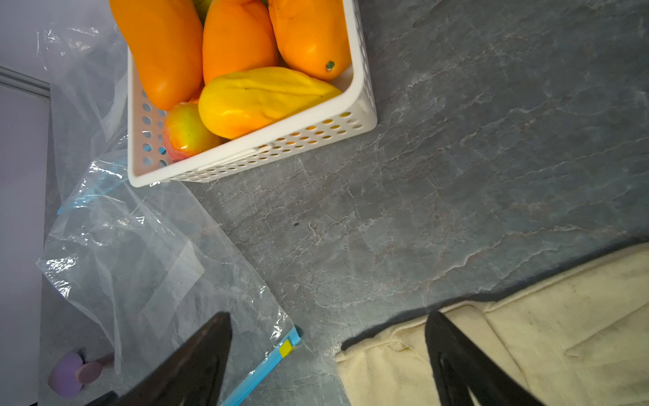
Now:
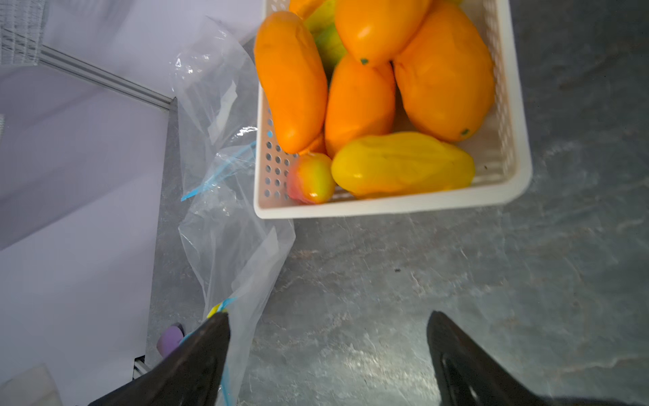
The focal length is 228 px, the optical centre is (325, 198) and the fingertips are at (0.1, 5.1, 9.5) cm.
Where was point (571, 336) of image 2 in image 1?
[435, 247]
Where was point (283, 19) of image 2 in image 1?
out of view
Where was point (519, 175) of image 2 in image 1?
[355, 78]
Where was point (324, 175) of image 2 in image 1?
[194, 123]
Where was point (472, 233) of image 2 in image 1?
[356, 172]
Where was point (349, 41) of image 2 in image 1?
out of view
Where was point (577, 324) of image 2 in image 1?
[439, 235]
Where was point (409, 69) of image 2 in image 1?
[274, 4]
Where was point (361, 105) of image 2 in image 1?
[234, 48]
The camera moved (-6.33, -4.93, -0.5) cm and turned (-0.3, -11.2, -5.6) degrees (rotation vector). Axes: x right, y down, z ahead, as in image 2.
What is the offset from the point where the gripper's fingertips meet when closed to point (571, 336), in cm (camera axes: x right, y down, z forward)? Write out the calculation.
In image 1: (435, 247)
Lens distortion: small
Corrected for the turn = (435, 247) rotated by (0.3, 11.2, 5.6) degrees = (490, 266)
Parallax in x = 490 - 571 = -81 px
Pixels from centre = 490 - 325 = 165 px
Depth = (focal length * move right - pixels from centre * move ahead) / parallax = (228 * (-6.33) - 165 * (-0.5)) / (-81) = (-1443.24 - (-82.5)) / (-81) = -1360.74 / (-81) = 16.8 cm
Right of the camera: about 18.2 cm
Down from the camera: about 9.6 cm
Offset = (right, down, depth) - fingertips = (18.2, 9.6, 16.8) - (0.1, 5.1, 9.5) = (18.1, 4.5, 7.3) cm
If I closed now, would that point be between the fingertips? no
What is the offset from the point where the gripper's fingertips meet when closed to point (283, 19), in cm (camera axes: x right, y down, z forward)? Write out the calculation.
In image 1: out of view, so can't triangulate
Depth: about 23.5 cm
Right of the camera: about -4.3 cm
Down from the camera: about -17.2 cm
Offset = (right, down, depth) - fingertips = (-4.3, -17.2, 23.5) - (0.1, 5.1, 9.5) = (-4.4, -22.3, 14.0) cm
If I closed now, would that point be between the fingertips? no
